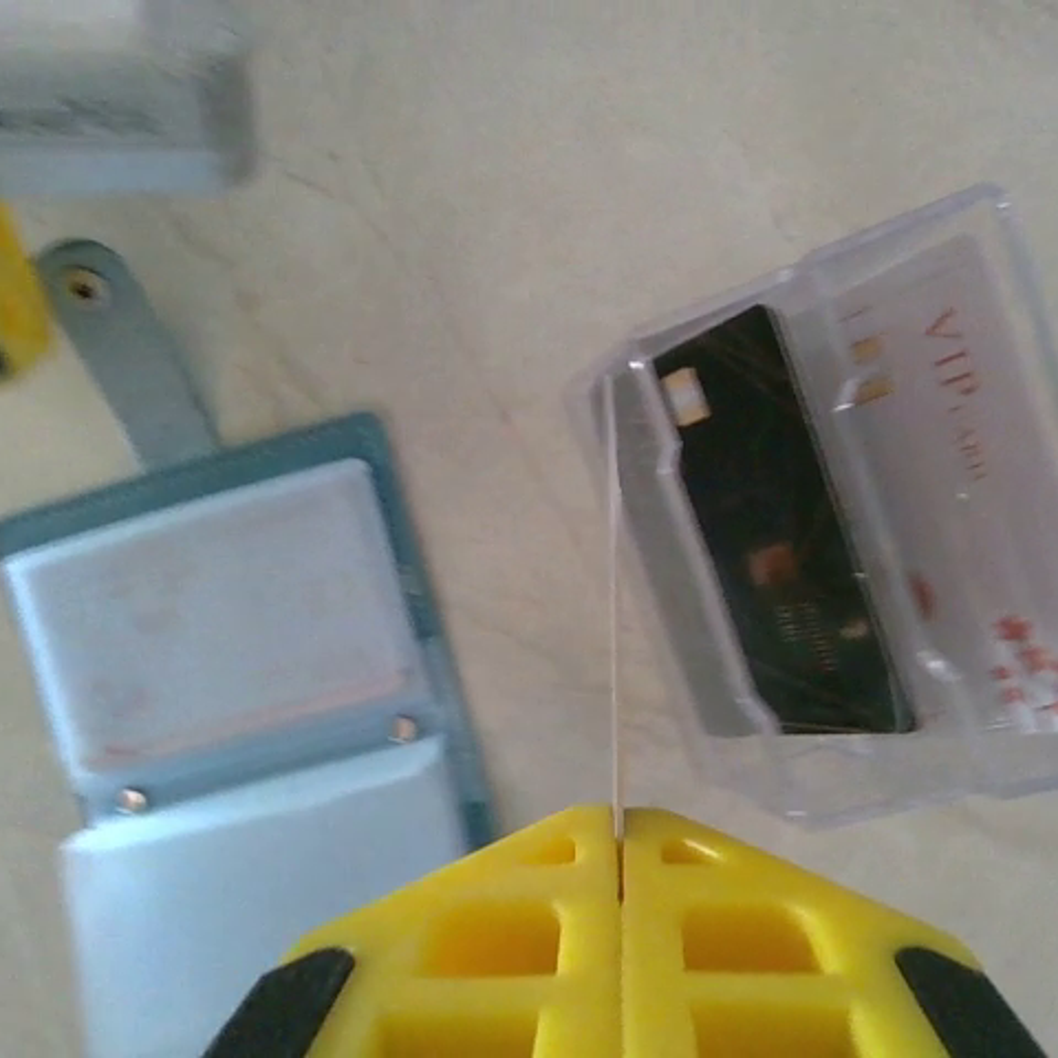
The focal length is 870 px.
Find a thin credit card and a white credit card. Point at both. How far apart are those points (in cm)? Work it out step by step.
Thin credit card: pixel (752, 468), depth: about 17.3 cm
White credit card: pixel (953, 428), depth: about 15.3 cm
Offset across the image: about 3.3 cm
Depth offset = 17.3 - 15.3 = 2.0 cm
Total distance = sqrt(offset across the image^2 + depth offset^2) = sqrt(3.3^2 + 2.0^2) = 3.9 cm
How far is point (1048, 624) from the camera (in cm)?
15.2
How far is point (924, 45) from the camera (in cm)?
20.2
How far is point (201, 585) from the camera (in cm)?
20.8
